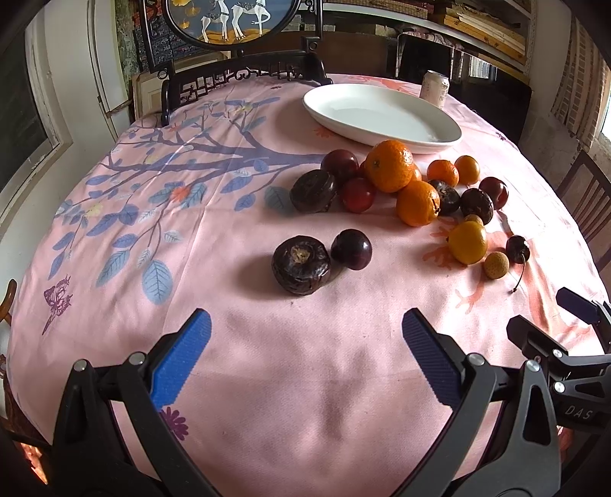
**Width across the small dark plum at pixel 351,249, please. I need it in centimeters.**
~2.8 cm

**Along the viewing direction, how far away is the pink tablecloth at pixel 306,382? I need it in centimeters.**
~12.1 cm

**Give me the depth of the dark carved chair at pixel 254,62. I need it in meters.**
~0.413 m

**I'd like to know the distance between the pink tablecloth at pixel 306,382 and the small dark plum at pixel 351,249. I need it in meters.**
~0.088 m

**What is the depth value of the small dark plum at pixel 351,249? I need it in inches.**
~6.0 in

